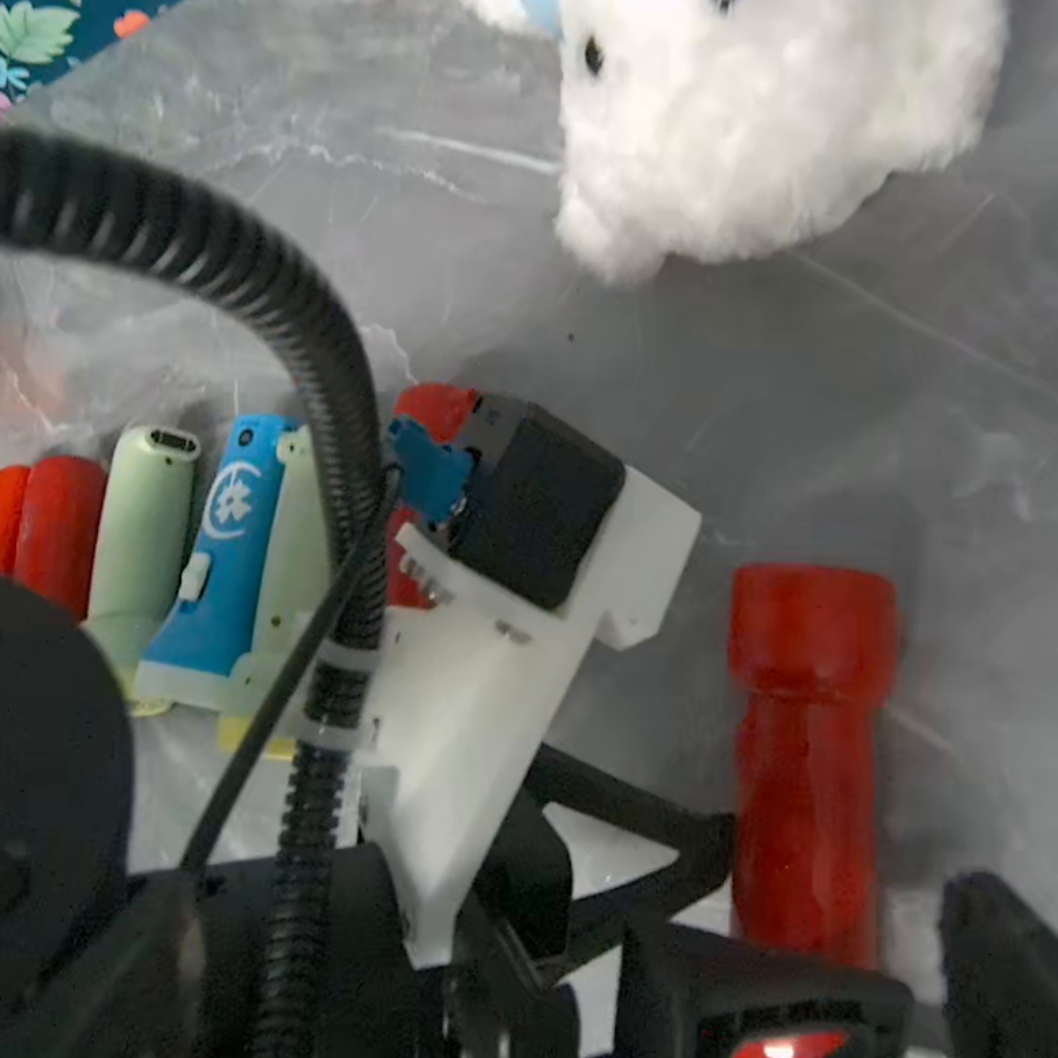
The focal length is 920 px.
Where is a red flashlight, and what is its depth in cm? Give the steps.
Location: (810, 614)
Endpoints: (737, 760), (875, 770)
Size in pixels = sqrt((875 - 737)**2 + (770 - 760)**2) = 138 px
Physical size ~ 3.4 cm
Distance from the camera = focal length * physical size / size in pixels = 920 * 3.4 / 138 = 22.7 cm
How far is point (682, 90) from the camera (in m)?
0.26
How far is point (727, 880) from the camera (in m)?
0.24
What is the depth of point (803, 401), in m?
0.30
